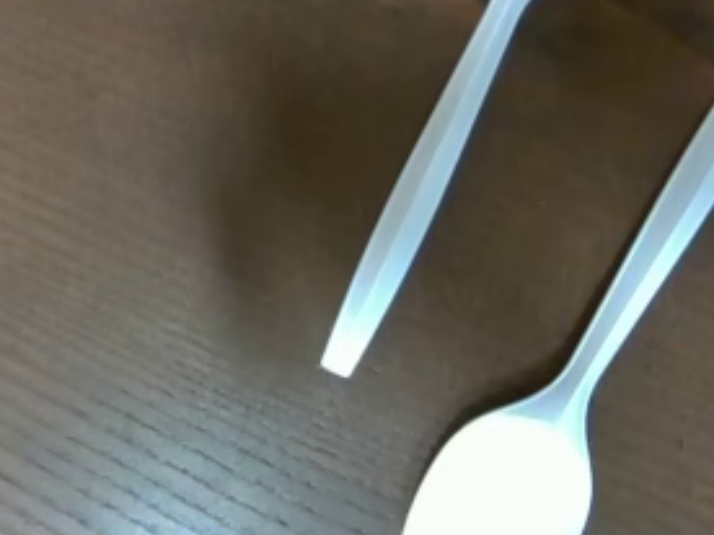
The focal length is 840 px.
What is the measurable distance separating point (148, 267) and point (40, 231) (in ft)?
0.103

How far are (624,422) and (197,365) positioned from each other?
0.342 ft

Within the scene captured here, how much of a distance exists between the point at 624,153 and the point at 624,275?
2.9cm

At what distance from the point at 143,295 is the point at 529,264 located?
0.096m

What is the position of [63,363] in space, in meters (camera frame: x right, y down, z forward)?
(-0.078, 0.025, 0.212)

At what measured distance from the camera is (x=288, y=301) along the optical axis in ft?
0.702

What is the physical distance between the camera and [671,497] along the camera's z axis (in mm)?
214

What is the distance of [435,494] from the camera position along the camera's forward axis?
20.4cm

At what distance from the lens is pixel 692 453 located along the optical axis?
21.4 cm

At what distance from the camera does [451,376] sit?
0.214m

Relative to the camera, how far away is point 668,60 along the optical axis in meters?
0.217

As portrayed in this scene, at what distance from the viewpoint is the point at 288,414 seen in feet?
0.698

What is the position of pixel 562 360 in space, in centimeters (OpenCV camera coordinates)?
(4.8, 2.3, 21.4)

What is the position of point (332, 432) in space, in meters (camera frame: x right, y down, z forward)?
(-0.007, 0.042, 0.213)

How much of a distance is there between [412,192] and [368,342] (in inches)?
1.52

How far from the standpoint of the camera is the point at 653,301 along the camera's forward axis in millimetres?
215

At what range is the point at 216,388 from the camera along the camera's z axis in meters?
0.213

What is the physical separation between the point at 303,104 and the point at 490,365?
0.079 m
